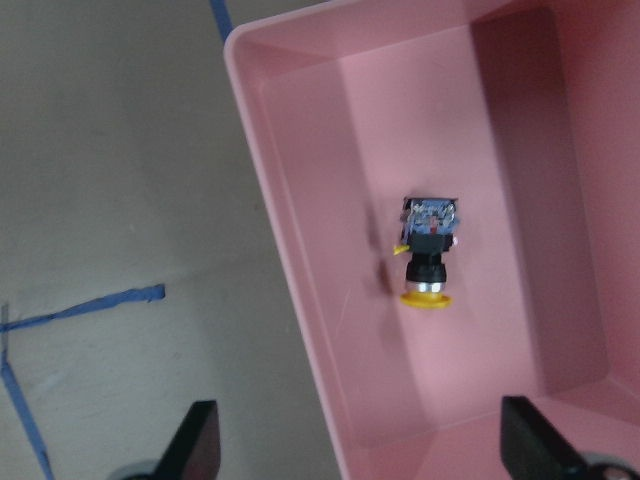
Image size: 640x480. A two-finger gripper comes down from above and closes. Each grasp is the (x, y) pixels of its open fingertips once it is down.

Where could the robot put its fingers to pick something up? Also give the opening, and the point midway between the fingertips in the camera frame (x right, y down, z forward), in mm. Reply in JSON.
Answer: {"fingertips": [[377, 246], [457, 249]], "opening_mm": 61, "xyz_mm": [72, 5, 348]}

